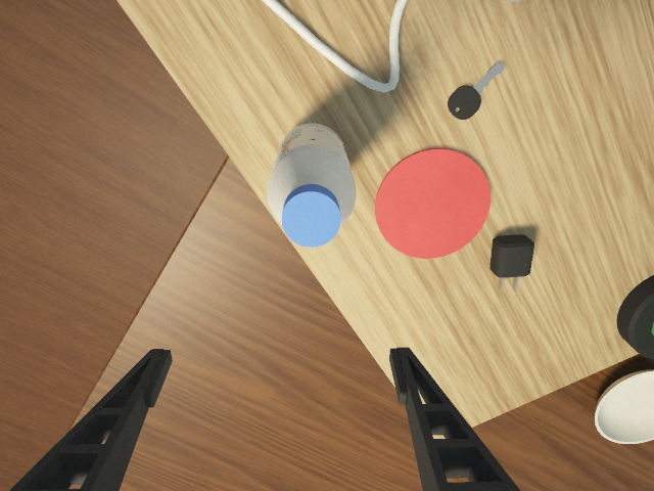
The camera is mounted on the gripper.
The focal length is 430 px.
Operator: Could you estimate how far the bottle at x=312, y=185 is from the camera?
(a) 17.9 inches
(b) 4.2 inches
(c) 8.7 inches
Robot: (c) 8.7 inches
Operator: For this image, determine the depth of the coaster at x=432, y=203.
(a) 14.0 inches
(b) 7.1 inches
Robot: (a) 14.0 inches
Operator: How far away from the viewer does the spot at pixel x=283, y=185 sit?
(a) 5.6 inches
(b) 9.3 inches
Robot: (b) 9.3 inches
